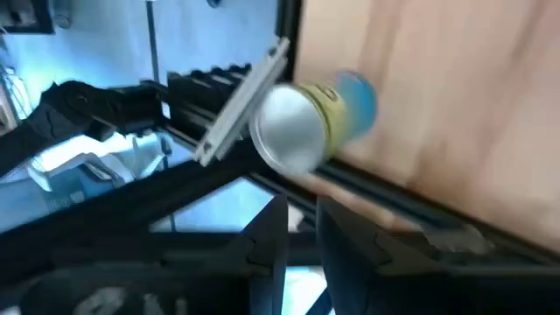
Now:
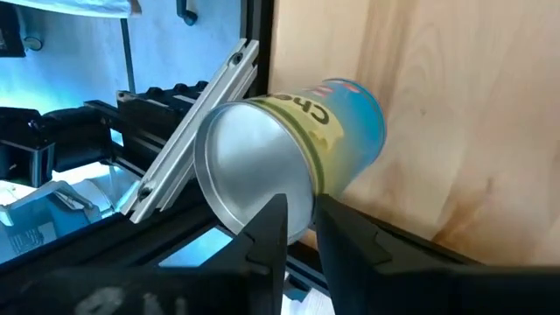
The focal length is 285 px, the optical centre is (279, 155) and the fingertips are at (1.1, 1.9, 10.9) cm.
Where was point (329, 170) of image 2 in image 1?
[335, 132]
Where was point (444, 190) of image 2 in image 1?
[413, 150]
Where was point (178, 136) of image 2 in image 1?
[229, 108]
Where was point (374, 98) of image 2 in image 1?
[370, 81]
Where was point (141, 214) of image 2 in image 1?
[207, 161]
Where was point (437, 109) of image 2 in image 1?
[412, 91]
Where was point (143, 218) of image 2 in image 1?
[208, 164]
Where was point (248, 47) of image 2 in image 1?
[281, 44]
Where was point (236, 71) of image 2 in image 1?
[273, 62]
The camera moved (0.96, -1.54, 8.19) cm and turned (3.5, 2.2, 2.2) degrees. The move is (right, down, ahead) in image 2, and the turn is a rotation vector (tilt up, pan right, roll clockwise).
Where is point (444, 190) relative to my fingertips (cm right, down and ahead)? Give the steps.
In image 1: (413, 150)
Lens distortion: small
With the camera's turn undone = (413, 150) rotated by (-3.5, -2.2, -2.2) degrees = (400, 163)
Disparity in x = 400 - 444 = -44 px
Pixels from centre = 400 - 279 = 121 px
Depth = (focal length × move right - pixels from centre × move ahead) / disparity = (285 × 0.96 - 121 × 8.19) / (-44) = (273.6 - 990.99) / (-44) = -717.39 / (-44) = 16.3 cm
Right of the camera = (x - centre x) × depth / focal length = (444 - 279) × 16.3 / 285 = 9.4 cm
Down from the camera = (y - centre y) × depth / focal length = (190 - 155) × 16.3 / 285 = 2.0 cm
Offset = (right, down, depth) - fingertips = (9.4, 2.0, 16.3) - (1.1, 1.9, 10.9) = (8.3, 0.1, 5.4) cm
Would closing now pinch that exact spot? no
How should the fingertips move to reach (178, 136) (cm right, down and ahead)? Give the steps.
In image 1: (229, 108)
Lens distortion: small
With the camera's turn undone = (229, 108) rotated by (-3.5, -2.2, -2.2) degrees = (217, 128)
Disparity in x = 217 - 178 = 39 px
Pixels from centre = 217 - 279 = -62 px
Depth = (focal length × move right - pixels from centre × move ahead) / disparity = (285 × 0.96 - (-62) × 8.19) / 39 = (273.6 - (-507.78)) / 39 = 781.38 / 39 = 20.0 cm
Right of the camera = (x - centre x) × depth / focal length = (178 - 279) × 20.0 / 285 = -7.1 cm
Down from the camera = (y - centre y) × depth / focal length = (136 - 155) × 20.0 / 285 = -1.3 cm
Offset = (right, down, depth) - fingertips = (-7.1, -1.3, 20.0) - (1.1, 1.9, 10.9) = (-8.2, -3.2, 9.1) cm
Would closing now pinch that exact spot? no
